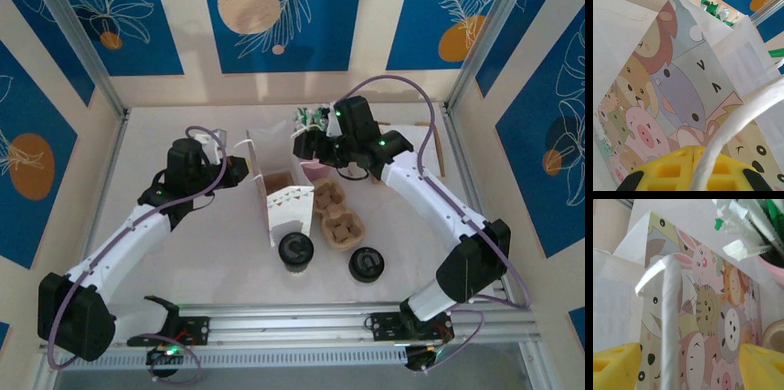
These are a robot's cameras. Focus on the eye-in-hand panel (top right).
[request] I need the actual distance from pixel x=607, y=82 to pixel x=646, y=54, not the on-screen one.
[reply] 24.2 centimeters
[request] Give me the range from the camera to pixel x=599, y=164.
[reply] 25.5 centimeters
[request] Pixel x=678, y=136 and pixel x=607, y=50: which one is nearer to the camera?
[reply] pixel x=678, y=136
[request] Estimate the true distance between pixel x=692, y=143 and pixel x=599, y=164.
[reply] 21.7 centimeters
